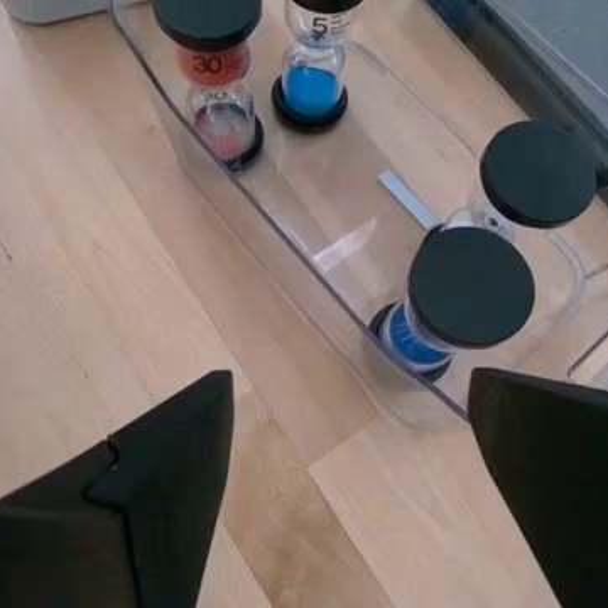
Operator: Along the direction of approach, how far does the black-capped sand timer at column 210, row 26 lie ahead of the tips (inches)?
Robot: 6.1 in
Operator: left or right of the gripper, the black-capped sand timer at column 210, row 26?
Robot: left
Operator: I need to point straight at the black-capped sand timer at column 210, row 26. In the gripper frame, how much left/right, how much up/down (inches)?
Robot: left 2.0 in, up 3.3 in
